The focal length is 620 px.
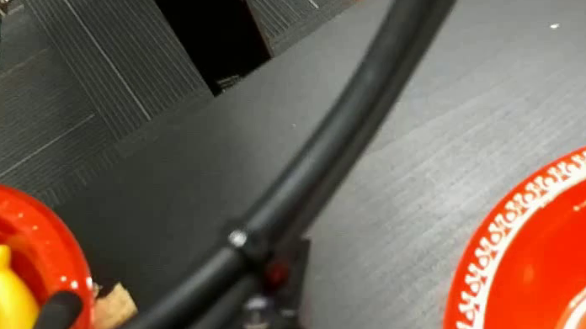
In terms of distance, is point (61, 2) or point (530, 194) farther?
point (61, 2)

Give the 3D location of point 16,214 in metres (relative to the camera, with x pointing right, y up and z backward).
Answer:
(-0.117, -0.022, -0.279)

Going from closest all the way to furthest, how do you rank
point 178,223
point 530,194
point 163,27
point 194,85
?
point 530,194 < point 178,223 < point 194,85 < point 163,27

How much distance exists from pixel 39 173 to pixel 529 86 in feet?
3.94

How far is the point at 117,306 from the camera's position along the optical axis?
11.67 inches

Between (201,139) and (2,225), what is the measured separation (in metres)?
0.10

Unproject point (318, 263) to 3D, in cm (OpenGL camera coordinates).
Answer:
(1.2, -4.6, -28.6)

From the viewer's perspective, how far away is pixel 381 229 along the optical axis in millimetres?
287

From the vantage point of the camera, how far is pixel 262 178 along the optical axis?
0.31 meters

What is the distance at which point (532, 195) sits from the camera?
226mm

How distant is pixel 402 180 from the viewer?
29.7 cm

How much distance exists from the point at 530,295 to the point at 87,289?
0.18 metres

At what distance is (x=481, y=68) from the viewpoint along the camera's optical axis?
1.042 feet

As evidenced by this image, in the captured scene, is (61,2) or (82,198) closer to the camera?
(82,198)

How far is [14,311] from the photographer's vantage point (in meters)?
0.27

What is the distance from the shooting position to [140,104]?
4.462ft

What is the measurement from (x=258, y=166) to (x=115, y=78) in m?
1.17

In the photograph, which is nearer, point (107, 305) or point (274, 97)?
point (107, 305)

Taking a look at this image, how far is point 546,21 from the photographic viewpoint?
0.32 metres

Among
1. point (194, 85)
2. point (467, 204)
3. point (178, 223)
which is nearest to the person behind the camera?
point (467, 204)

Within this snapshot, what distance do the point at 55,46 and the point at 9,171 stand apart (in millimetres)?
327

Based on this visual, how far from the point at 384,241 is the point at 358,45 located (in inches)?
4.61

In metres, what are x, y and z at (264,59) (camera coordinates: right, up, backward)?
(-0.030, 0.117, -0.703)
